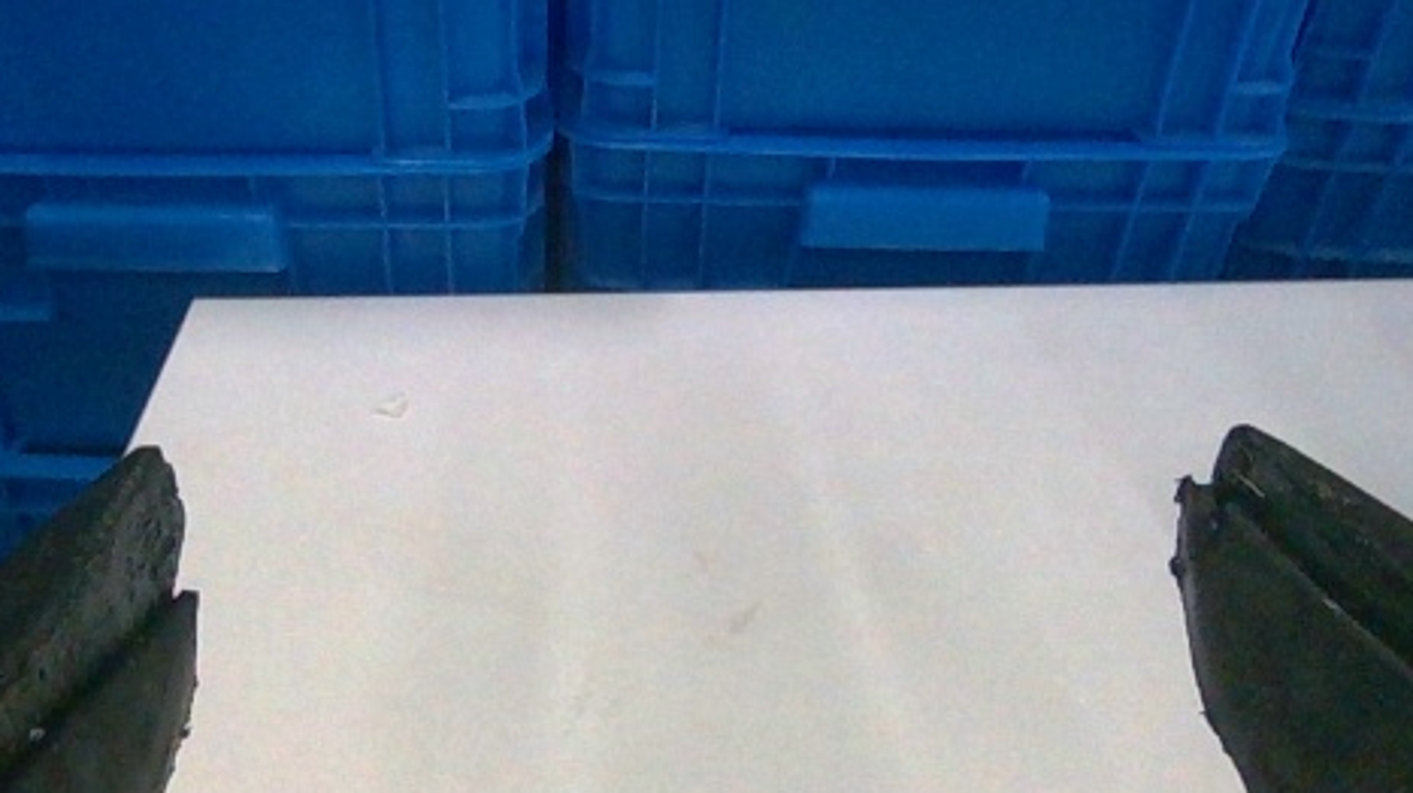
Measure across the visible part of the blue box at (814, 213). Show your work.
Physical size ≈ 30.0 cm
Edge pixels: (567, 211), (1245, 217)
Size in the image = √((1245 − 567)² + (217 − 211)²) = 678 px
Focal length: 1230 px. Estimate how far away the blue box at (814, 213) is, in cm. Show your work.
Depth = focal length × physical size / size in the image = 1230 × 30.0 / 678 = 54.4 cm
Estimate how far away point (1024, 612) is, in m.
0.365
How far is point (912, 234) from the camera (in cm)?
52.0
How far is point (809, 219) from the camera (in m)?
0.519
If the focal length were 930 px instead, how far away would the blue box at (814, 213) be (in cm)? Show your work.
Depth = focal length × physical size / size in the image = 930 × 30.0 / 678 = 41.2 cm
